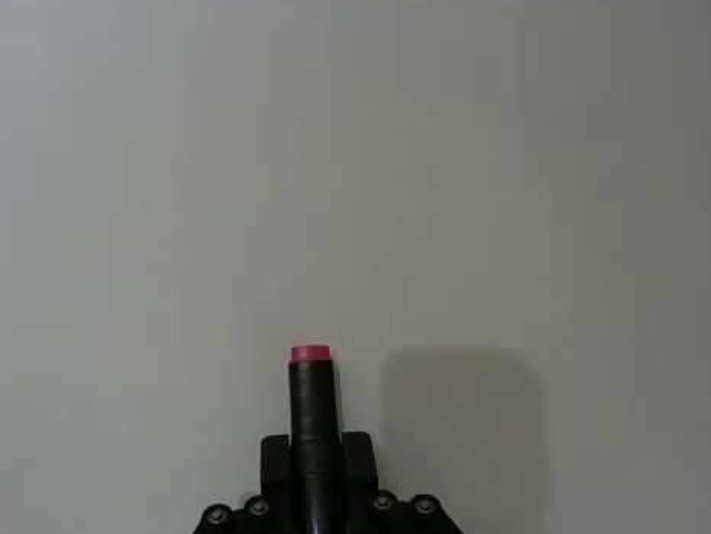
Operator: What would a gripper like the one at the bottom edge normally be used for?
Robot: Grasping and holding objects
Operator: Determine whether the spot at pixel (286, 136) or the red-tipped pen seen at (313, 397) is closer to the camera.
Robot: the red-tipped pen seen at (313, 397)
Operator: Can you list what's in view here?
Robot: Black gripper, dark pen-like cylinder, plain grey surface, shadow
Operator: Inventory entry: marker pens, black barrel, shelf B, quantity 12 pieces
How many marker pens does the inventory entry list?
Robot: The entry lists 12 pieces.
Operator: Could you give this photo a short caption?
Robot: A black gripper holds a dark cylinder with a pinkish-red end against a plain grey surface.
